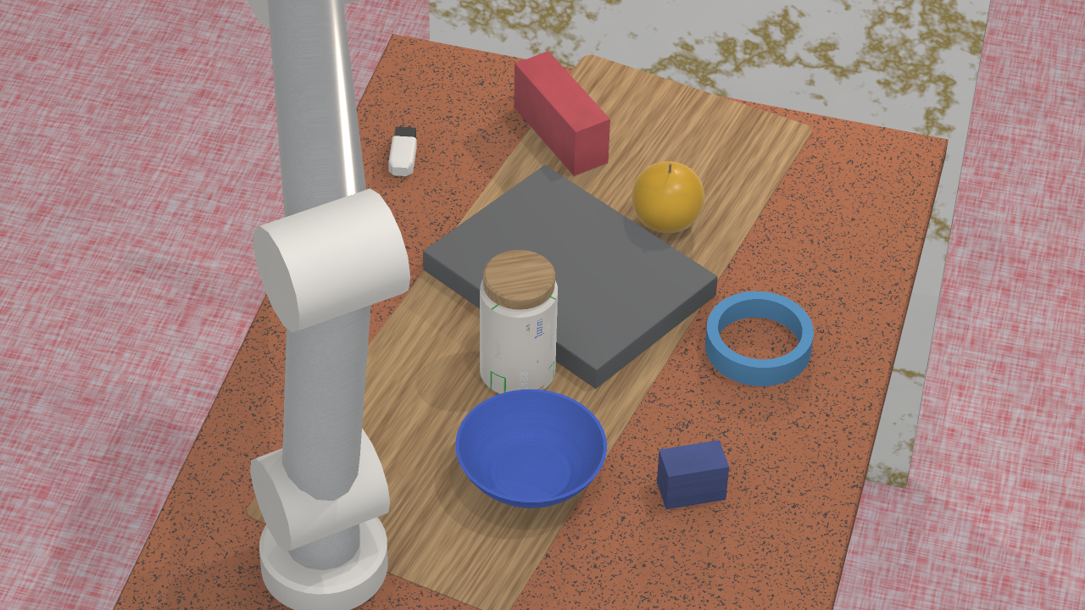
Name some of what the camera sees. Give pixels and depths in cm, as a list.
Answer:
- plug (403, 152): 261.9 cm
- jar (518, 322): 234.4 cm

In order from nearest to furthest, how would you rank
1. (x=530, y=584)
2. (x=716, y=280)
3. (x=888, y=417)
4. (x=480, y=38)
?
(x=530, y=584) → (x=716, y=280) → (x=480, y=38) → (x=888, y=417)

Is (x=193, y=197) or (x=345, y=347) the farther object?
(x=193, y=197)

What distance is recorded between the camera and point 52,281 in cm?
349.9

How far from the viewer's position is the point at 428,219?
2579 millimetres

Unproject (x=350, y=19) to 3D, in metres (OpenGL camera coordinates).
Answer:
(-0.273, 0.406, -3.879)

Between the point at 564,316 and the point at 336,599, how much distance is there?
374 millimetres

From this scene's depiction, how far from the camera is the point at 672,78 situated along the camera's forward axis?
115.23 inches

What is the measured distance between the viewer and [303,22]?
2.175 meters

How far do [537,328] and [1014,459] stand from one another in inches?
44.58

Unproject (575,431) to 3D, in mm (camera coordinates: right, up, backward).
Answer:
(28, -110, -2365)

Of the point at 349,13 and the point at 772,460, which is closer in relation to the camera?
the point at 772,460

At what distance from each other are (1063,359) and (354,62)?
107.4 centimetres

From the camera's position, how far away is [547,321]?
2358mm

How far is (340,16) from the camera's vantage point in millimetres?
2212

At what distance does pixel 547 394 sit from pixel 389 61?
51.5 cm

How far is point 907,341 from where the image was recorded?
3106 mm

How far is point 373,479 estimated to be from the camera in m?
2.180
